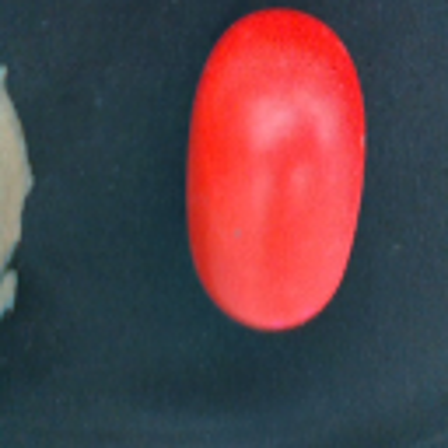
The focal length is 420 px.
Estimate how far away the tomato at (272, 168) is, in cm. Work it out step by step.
True span ≈ 4.6 cm
Edge pixels: (187, 164), (361, 174)
Span in the image = √((361 − 187)² + (174 − 164)²) = 174 px
Depth = focal length × true span ÷ span in the image = 420 × 4.6 ÷ 174 = 11.1 cm
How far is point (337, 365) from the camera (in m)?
0.178
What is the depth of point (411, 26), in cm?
12.5
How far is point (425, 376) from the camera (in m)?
0.181
